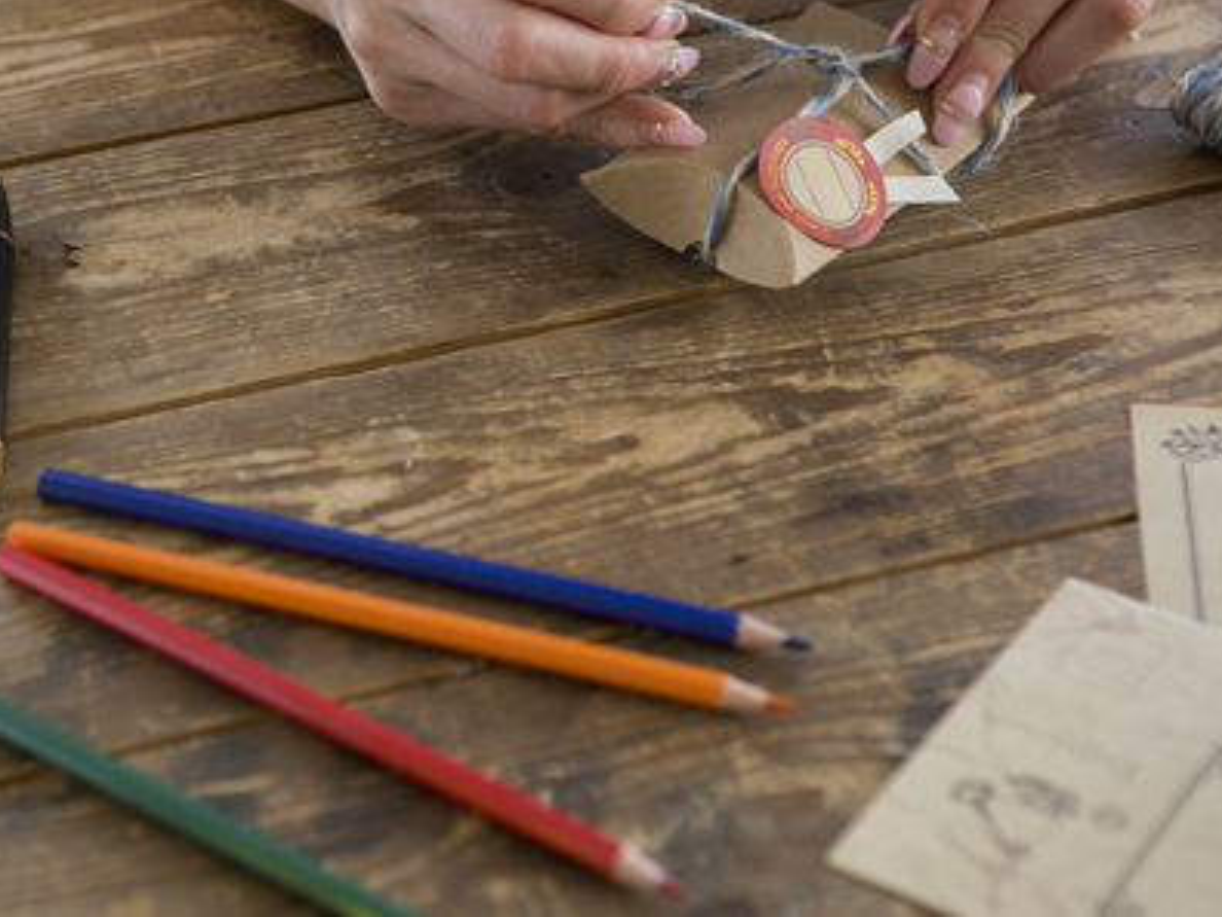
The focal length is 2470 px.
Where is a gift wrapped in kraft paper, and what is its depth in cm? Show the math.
Pixel: (797, 159)
Opposite edges: (624, 220), (1029, 100)
Span in the image = sqrt((1029 - 624)^2 + (220 - 100)^2) = 422 px
True span: about 10.3 cm
Distance from the camera = focal length * true span / span in the image = 2470 * 10.3 / 422 = 60.3 cm
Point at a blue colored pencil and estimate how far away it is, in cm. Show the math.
Pixel: (421, 563)
Opposite edges: (38, 483), (810, 643)
Span in the image = sqrt((810 - 38)^2 + (643 - 483)^2) = 788 px
True span: about 16.8 cm
Distance from the camera = focal length * true span / span in the image = 2470 * 16.8 / 788 = 52.7 cm
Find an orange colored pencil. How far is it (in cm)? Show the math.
Pixel: (399, 619)
Opposite edges: (4, 532), (788, 705)
Span in the image = sqrt((788 - 4)^2 + (705 - 532)^2) = 803 px
True span: about 16.7 cm
Distance from the camera = focal length * true span / span in the image = 2470 * 16.7 / 803 = 51.4 cm
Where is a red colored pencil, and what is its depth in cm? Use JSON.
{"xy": [337, 724], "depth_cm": 49.5}
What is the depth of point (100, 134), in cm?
65.7
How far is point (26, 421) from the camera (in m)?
0.567
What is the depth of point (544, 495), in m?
0.546
